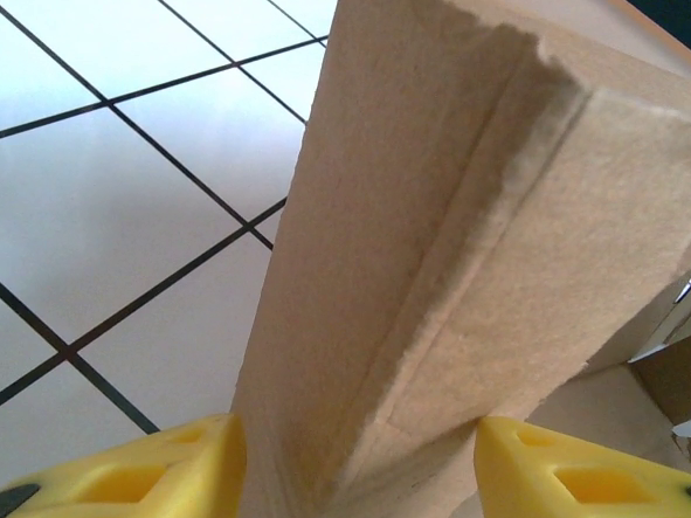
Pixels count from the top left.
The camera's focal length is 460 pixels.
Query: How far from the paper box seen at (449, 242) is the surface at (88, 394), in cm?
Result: My estimate is 15.5 cm.
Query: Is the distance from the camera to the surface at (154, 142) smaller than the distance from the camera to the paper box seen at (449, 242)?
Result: Nope
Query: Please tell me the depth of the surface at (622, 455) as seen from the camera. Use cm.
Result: I'd estimate 7.2 cm.
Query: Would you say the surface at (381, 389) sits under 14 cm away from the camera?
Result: Yep
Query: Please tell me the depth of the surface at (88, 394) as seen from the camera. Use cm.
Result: About 16.0 cm.
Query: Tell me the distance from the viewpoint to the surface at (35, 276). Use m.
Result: Somewhere near 0.176 m.
